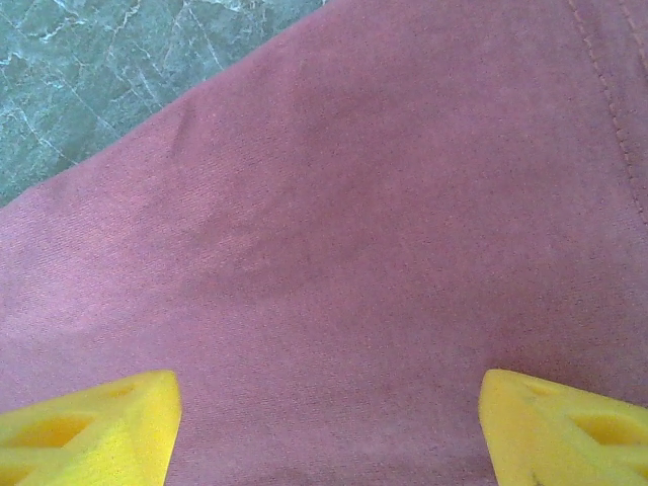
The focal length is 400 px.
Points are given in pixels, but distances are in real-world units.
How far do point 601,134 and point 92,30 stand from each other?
133 mm

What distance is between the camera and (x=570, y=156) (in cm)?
9.0

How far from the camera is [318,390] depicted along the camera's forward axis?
0.398ft

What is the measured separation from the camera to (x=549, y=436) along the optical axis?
6.6 cm

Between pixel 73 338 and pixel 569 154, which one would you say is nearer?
pixel 569 154

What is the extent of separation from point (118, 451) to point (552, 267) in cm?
10.1

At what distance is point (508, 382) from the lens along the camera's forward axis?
3.23 inches

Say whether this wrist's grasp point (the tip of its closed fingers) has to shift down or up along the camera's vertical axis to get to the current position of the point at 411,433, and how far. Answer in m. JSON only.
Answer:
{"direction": "down", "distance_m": 0.023}

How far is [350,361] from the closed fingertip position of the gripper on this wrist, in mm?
24

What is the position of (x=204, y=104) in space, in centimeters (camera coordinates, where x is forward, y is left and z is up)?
(10.7, 3.4, 3.7)

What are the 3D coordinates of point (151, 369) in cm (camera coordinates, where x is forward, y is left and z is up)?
(13.5, 6.1, -4.4)

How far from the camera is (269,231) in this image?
11.2 cm

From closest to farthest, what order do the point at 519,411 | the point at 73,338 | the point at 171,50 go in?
the point at 519,411
the point at 171,50
the point at 73,338

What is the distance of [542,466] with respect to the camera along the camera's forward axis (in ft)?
0.23

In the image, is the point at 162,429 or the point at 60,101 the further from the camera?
the point at 60,101

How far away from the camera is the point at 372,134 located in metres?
0.10

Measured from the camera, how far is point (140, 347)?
0.13 m

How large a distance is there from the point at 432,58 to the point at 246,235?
0.219 feet

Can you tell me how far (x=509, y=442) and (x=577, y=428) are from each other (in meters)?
0.02

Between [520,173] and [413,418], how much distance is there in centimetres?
7.5

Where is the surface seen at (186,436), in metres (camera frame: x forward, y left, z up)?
(0.139, 0.050, -0.070)

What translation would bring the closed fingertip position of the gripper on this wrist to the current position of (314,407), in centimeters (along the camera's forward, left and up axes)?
(3.0, 0.5, -1.7)

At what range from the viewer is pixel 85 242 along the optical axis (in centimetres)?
12.8

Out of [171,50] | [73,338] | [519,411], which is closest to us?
[519,411]

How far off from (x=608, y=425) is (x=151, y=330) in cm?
12.5

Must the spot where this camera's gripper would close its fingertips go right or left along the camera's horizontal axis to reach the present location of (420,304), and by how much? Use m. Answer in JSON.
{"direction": "right", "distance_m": 0.025}

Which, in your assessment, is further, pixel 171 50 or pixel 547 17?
pixel 171 50
